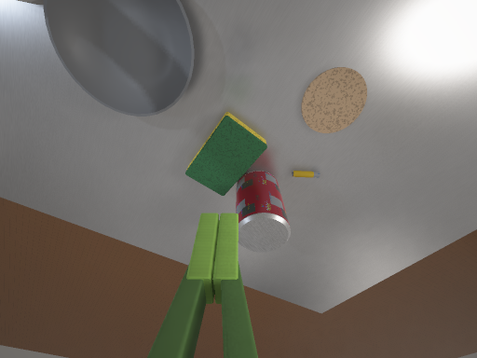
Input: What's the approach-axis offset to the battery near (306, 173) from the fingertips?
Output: 193 mm
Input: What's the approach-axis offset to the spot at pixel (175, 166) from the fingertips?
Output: 204 mm
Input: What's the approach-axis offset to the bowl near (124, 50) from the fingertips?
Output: 201 mm
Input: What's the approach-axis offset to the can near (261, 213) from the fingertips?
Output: 98 mm
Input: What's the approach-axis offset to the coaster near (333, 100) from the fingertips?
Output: 199 mm
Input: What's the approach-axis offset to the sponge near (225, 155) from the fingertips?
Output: 179 mm
